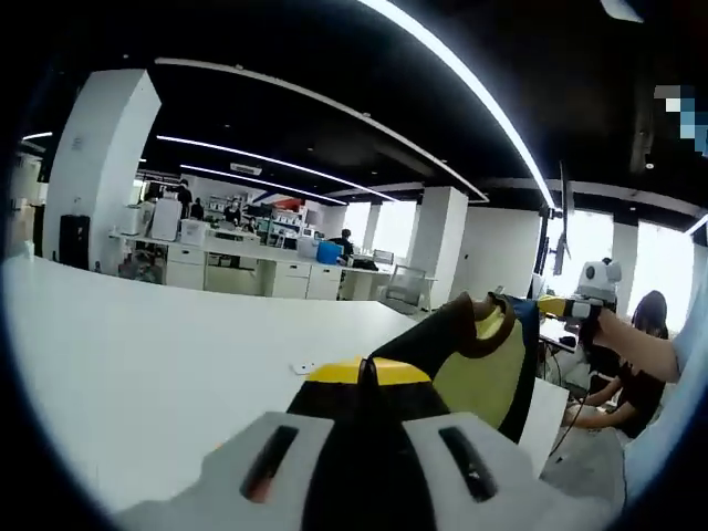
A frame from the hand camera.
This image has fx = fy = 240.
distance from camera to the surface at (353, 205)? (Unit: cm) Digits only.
558.0
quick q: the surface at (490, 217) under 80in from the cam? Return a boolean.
False
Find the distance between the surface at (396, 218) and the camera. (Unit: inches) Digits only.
224.2
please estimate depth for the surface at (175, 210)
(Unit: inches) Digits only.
63.2
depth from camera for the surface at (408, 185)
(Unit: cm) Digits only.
497.7
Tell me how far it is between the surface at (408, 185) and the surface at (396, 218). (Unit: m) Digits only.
0.982
